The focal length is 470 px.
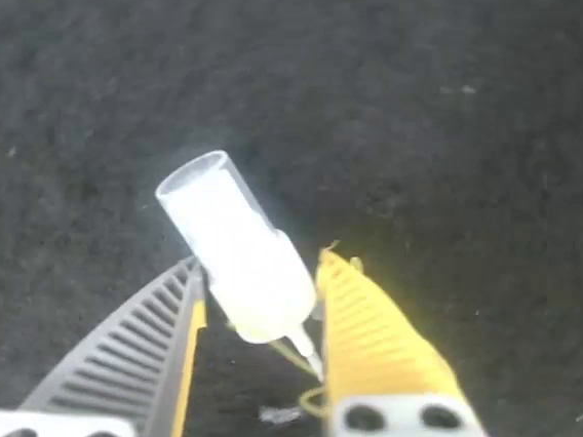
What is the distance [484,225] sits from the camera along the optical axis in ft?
0.39

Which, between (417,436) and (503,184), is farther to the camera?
(503,184)

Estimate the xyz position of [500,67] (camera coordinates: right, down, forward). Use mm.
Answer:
(43, -31, 97)

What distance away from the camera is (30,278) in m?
0.13

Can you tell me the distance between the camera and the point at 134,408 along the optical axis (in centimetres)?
8.1

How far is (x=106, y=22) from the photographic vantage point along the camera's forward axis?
9.0cm

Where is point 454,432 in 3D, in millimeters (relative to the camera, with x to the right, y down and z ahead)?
(25, 33, 75)

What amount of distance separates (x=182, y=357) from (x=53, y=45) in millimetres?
69

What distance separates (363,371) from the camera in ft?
0.30

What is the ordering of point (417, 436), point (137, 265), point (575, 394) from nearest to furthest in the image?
point (417, 436) → point (137, 265) → point (575, 394)

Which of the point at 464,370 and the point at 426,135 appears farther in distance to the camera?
the point at 464,370

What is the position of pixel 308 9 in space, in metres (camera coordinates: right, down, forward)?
(0.003, -0.040, 0.090)

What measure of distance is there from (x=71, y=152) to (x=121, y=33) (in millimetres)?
31

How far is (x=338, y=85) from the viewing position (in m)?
0.10

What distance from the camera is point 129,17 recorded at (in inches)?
3.54

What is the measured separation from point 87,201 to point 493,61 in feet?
0.32

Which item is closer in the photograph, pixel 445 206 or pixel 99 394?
pixel 99 394

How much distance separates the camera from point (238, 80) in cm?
9.7

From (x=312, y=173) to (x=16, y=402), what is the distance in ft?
0.42

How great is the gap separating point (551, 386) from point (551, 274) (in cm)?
4.5

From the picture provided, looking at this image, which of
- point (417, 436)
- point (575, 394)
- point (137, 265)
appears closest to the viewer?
point (417, 436)

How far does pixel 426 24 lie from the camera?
91mm

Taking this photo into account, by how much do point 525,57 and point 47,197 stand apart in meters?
0.11
